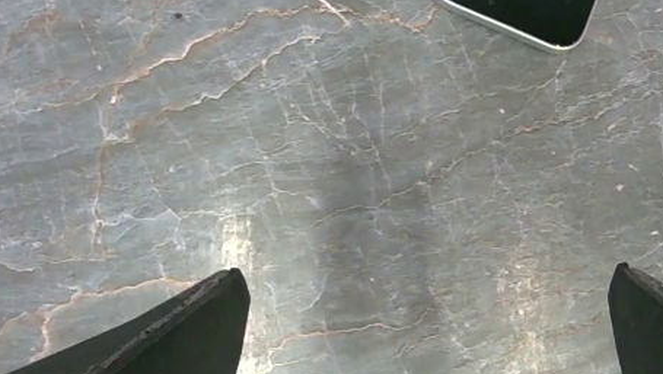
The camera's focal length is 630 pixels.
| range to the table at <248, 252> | 27.3 centimetres |
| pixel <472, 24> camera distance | 27.2 centimetres |
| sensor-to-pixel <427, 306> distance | 26.7 centimetres |
